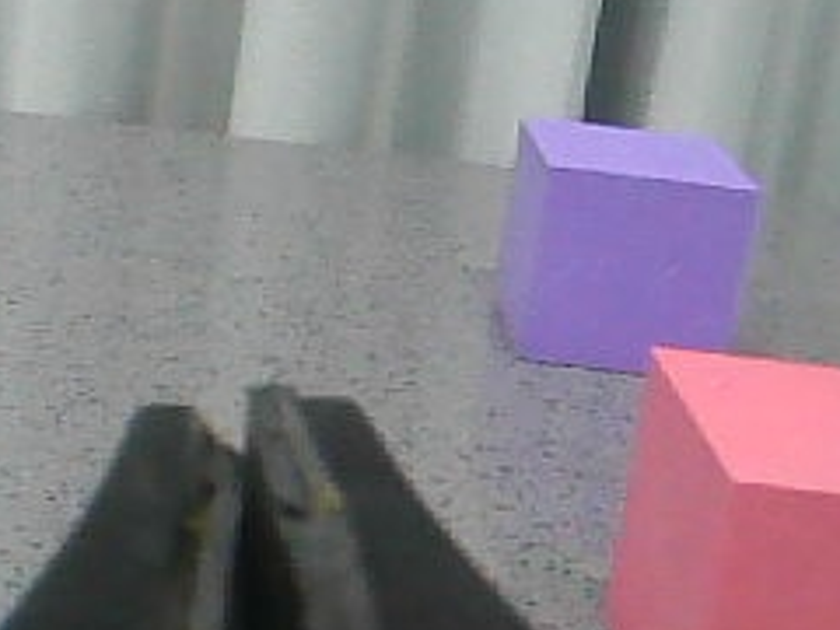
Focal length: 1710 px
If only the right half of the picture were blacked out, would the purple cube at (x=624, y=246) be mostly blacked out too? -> yes
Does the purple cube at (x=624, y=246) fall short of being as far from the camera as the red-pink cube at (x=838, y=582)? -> no
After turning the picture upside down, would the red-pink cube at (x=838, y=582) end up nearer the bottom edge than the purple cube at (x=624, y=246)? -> no
